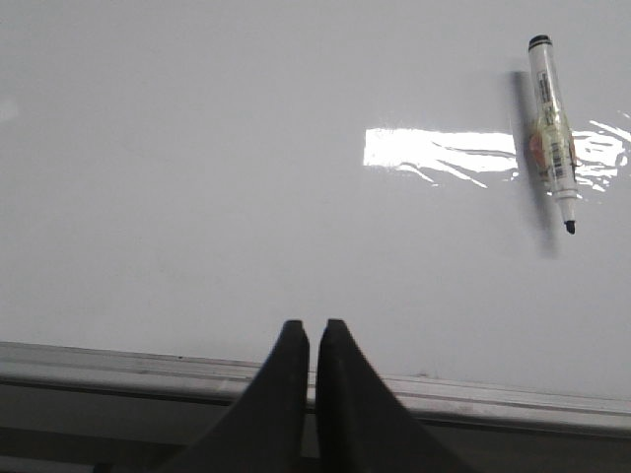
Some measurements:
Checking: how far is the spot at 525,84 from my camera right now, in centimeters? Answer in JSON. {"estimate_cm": 35.1}
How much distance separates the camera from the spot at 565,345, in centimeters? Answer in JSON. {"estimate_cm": 28.9}
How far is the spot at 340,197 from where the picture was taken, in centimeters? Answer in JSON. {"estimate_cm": 32.0}
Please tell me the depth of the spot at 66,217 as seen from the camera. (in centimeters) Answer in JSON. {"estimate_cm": 31.1}
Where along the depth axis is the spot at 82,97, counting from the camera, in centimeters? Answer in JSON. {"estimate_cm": 34.2}
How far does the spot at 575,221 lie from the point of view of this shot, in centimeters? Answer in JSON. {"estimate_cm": 31.5}
